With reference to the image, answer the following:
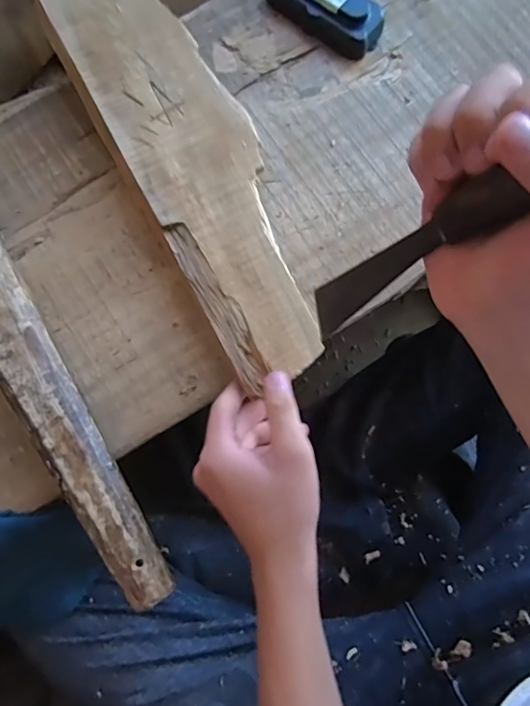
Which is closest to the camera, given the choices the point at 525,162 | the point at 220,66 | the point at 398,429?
the point at 525,162

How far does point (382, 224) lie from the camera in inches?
16.58

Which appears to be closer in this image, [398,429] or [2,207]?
[2,207]

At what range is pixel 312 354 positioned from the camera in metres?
0.373

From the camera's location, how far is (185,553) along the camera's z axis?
512 mm

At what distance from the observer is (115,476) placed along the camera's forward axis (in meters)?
0.354

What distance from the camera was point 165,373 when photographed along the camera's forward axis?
1.310 ft

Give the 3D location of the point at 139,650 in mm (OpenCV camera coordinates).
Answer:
(-106, 251, 438)

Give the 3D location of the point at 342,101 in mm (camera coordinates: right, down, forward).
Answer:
(68, -223, 442)

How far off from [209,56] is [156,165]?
0.147 m

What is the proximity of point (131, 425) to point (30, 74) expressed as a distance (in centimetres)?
53.7

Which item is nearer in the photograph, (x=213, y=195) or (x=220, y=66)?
(x=213, y=195)

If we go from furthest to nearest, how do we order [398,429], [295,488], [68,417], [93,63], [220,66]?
1. [398,429]
2. [220,66]
3. [93,63]
4. [68,417]
5. [295,488]

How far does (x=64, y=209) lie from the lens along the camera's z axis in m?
0.425

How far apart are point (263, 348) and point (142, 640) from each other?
0.278 metres

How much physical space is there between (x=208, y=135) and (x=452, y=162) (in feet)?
0.761

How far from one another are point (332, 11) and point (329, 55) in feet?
0.108

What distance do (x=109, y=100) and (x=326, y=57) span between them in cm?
19.9

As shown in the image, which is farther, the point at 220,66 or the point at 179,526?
the point at 179,526

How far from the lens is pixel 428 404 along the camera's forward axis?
57.9cm

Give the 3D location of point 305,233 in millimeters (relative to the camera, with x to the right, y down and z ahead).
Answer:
(34, -100, 421)

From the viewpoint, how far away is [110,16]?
403mm

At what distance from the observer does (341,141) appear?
0.435 metres
